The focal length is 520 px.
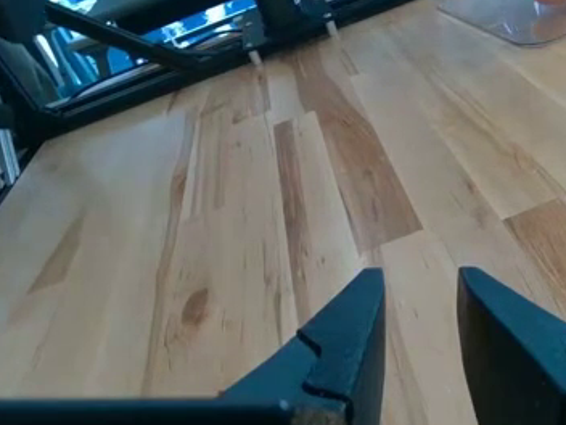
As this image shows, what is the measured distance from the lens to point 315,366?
0.213 feet

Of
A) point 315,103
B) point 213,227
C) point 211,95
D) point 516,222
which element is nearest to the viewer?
point 516,222

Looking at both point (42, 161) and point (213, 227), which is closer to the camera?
point (213, 227)

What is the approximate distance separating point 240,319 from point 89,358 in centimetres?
10.2

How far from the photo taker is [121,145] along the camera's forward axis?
0.639 metres

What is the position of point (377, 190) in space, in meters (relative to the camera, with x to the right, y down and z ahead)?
(0.068, -0.015, 0.366)

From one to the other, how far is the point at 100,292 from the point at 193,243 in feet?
0.239

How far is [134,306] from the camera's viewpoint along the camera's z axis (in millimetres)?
376

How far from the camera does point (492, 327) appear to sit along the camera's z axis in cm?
7.7

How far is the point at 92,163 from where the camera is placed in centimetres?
62.4

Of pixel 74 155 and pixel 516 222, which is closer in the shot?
pixel 516 222

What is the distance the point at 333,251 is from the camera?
0.335 metres

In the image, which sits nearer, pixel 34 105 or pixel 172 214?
pixel 172 214

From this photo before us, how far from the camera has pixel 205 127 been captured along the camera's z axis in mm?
584

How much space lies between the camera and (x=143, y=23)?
1061 millimetres

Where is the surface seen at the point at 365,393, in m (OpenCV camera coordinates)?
(0.011, 0.023, 0.067)

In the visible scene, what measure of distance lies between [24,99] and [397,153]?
1.774 ft

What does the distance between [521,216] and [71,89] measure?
71.1 cm

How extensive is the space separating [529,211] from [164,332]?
0.235m

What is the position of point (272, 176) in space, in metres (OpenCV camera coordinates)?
(-0.007, -0.030, 0.442)

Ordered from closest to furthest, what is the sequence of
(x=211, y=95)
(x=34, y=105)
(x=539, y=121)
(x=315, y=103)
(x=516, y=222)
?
(x=516, y=222) → (x=539, y=121) → (x=315, y=103) → (x=211, y=95) → (x=34, y=105)

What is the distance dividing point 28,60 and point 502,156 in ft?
2.126

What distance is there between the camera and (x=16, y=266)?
492 mm
